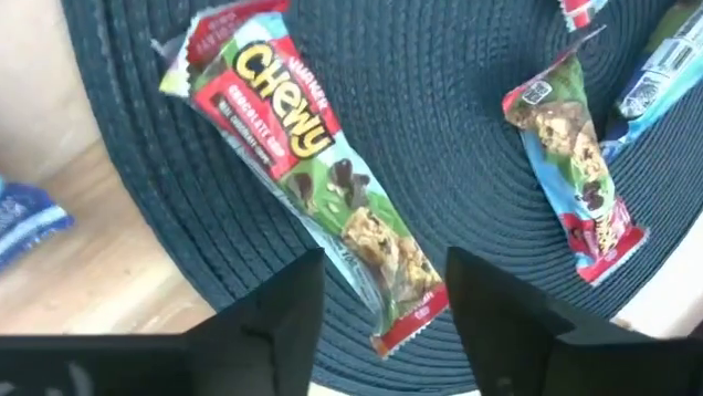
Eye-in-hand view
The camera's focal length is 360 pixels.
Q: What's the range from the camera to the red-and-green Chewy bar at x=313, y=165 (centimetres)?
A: Its depth is about 10.3 centimeters.
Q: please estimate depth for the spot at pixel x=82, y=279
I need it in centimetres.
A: 10.6 centimeters.
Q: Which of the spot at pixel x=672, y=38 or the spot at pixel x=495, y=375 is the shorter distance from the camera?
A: Pretty sure it's the spot at pixel x=495, y=375.
